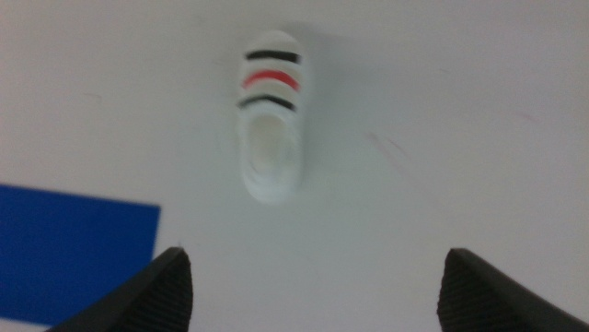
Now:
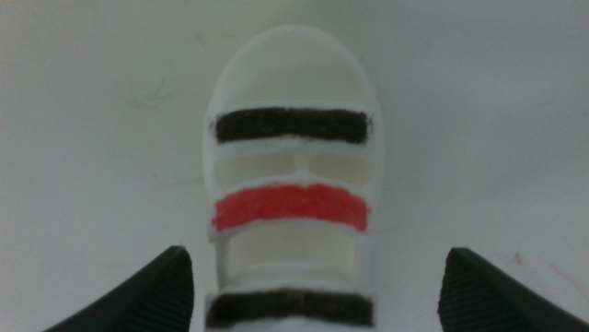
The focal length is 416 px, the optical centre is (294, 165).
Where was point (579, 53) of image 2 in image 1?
[417, 62]
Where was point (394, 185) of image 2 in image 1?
[334, 114]
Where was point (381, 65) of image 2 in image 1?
[331, 62]
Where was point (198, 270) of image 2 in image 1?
[240, 146]
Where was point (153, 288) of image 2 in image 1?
on the gripper
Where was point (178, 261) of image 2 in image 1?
on the gripper
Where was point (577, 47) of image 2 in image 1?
[416, 60]
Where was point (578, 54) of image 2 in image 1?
[416, 63]
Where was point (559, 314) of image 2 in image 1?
on the gripper
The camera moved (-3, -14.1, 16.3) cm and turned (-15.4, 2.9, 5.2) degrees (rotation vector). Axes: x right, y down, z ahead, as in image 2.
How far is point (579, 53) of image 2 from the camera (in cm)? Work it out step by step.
Match in image 1: (417, 62)
Lens distortion: small
With the camera's turn undone = (417, 62) rotated by (15.4, -2.9, -5.2) degrees = (391, -77)
Shift in x = 391 - 579 = -188 px
Pixels from centre = 391 - 294 = 97 px
Depth = (focal length × move right - pixels from centre × move ahead) / shift = (416 × (-3) - 97 × 16.3) / (-188) = (-1248 - 1581.1) / (-188) = -2829.1 / (-188) = 15.0 cm
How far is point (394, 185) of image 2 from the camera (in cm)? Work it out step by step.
Match in image 1: (334, 114)
Lens distortion: small
With the camera's turn undone = (334, 114) rotated by (15.4, -2.9, -5.2) degrees = (304, -9)
Shift in y = -9 - 185 = -194 px
Pixels from centre = -9 - 165 = -174 px
Depth = (focal length × move down - pixels from centre × move ahead) / shift = (416 × (-14.1) - (-174) × 16.3) / (-194) = (-5865.6 - (-2836.2)) / (-194) = -3029.4 / (-194) = 15.6 cm
